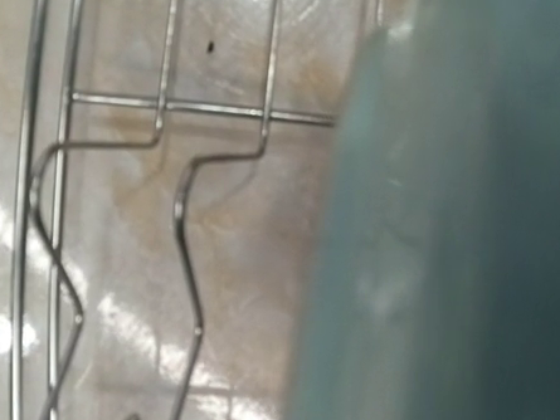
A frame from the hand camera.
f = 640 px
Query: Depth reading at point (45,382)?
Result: 21.5 centimeters
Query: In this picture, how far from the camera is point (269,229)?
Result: 21.4 centimeters
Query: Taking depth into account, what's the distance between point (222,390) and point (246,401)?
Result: 0.9 centimeters
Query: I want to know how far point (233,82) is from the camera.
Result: 20.7 centimeters
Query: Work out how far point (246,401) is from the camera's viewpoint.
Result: 22.0 centimeters
